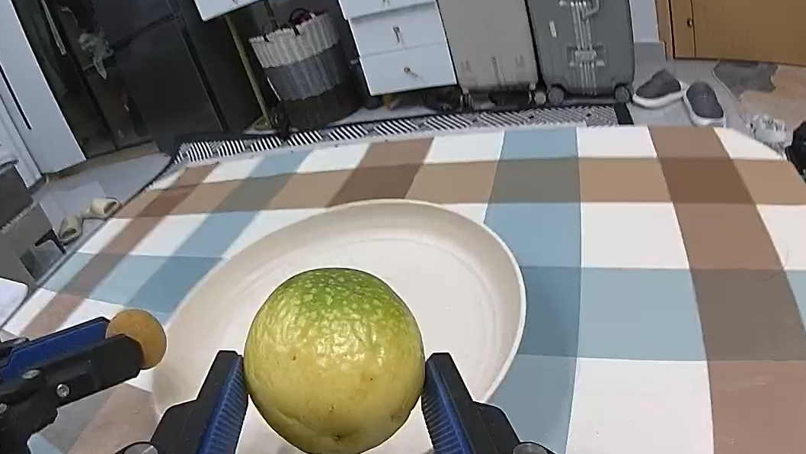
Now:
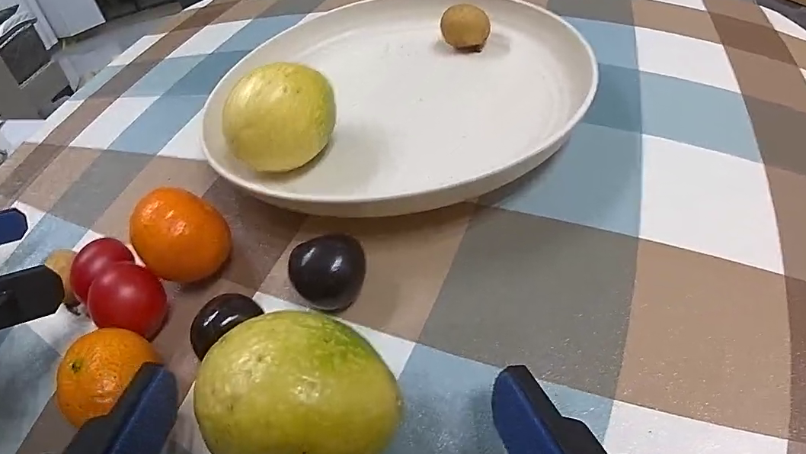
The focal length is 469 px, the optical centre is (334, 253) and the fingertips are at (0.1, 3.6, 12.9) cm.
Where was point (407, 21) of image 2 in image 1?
[353, 235]
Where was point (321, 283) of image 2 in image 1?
out of view
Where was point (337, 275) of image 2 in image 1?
out of view
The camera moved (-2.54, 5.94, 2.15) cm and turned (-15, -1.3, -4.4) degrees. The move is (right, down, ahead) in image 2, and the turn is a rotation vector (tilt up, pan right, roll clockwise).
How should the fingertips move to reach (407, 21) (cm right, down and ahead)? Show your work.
In image 1: (353, 235)
Lens distortion: too large to triangulate
Depth ≈ 27.4 cm
Right of the camera ≈ 4.7 cm
Down from the camera ≈ -14.9 cm
Offset = (right, down, depth) - fingertips = (4.7, -14.9, 27.4) - (0.1, 3.6, 12.9) = (4.6, -18.5, 14.5) cm
Is that point where the fingertips would close? no
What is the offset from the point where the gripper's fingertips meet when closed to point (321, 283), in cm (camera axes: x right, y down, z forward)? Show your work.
In image 1: out of view, so can't triangulate
Depth ≈ 14.9 cm
Right of the camera = (x - centre x) * depth / focal length = (321 - 334) * 14.9 / 469 = -0.4 cm
Down from the camera = (y - centre y) * depth / focal length = (283 - 253) * 14.9 / 469 = 1.0 cm
Offset = (right, down, depth) - fingertips = (-0.4, 1.0, 14.9) - (0.1, 3.6, 12.9) = (-0.5, -2.6, 2.0) cm
Is that point where the fingertips would close? no
